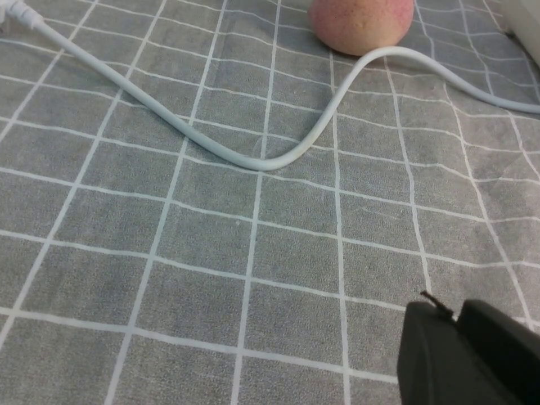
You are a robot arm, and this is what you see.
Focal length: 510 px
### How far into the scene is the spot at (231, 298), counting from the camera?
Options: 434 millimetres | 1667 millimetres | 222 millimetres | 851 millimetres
222 millimetres

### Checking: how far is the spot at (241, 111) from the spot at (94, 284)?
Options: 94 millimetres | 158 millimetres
158 millimetres

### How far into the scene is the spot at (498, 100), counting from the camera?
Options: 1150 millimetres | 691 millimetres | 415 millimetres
415 millimetres

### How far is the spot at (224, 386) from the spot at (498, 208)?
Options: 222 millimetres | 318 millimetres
222 millimetres

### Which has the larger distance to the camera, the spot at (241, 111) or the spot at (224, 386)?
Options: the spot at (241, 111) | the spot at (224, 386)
the spot at (241, 111)

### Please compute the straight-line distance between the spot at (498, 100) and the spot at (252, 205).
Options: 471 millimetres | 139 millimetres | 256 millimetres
256 millimetres

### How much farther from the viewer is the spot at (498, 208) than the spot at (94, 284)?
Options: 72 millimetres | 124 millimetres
124 millimetres

